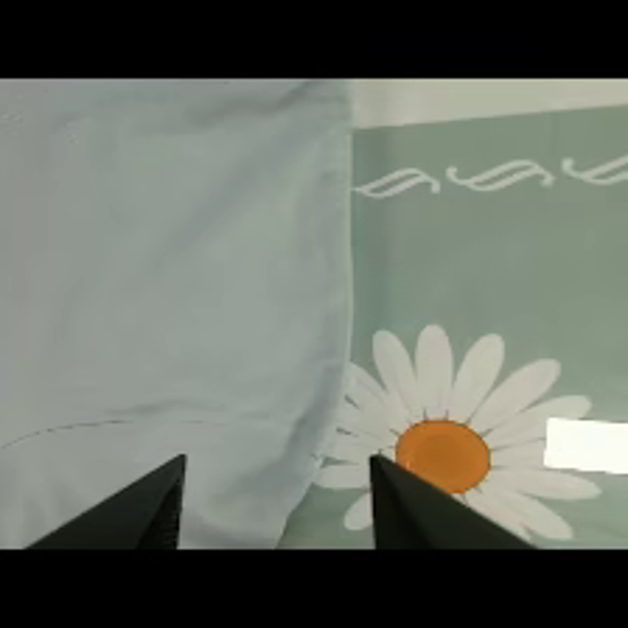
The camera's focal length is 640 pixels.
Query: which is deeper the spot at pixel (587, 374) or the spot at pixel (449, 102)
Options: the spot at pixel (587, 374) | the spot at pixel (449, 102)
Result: the spot at pixel (587, 374)
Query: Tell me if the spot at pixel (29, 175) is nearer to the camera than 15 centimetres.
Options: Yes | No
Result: No
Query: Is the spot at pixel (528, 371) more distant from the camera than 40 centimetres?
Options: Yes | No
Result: No
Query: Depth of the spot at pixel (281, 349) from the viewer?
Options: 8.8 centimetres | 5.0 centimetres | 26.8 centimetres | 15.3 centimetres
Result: 26.8 centimetres
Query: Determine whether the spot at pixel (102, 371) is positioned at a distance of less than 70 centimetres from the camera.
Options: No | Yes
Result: Yes
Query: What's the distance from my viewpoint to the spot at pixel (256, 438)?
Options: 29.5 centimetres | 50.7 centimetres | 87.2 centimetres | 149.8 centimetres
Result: 29.5 centimetres
